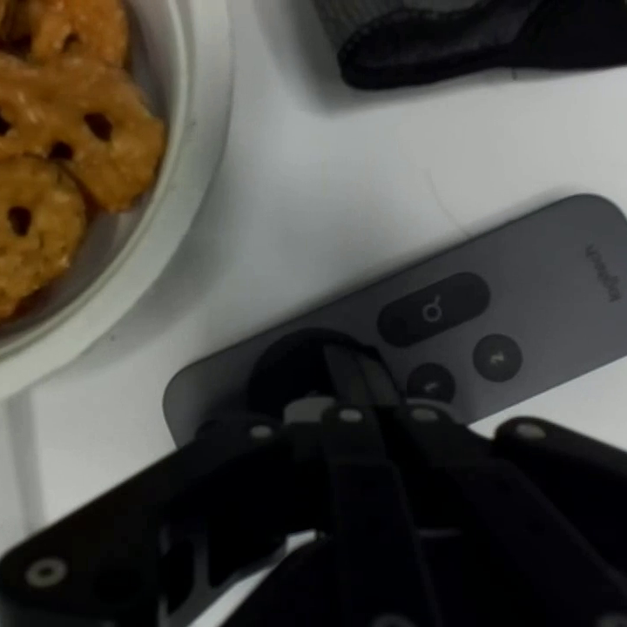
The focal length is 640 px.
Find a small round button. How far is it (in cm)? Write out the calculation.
Position in the image: (498, 358)
Edges: (474, 358), (522, 358)
Apparent size = 522 − 474 = 48 px
True size ≈ 1.3 cm
Distance = focal length × true size ÷ apparent size = 640 × 1.3 ÷ 48 = 17.3 cm
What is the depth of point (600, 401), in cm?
18.0
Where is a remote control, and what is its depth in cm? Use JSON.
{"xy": [506, 316], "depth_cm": 17.8}
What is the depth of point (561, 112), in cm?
18.8
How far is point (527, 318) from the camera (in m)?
0.178
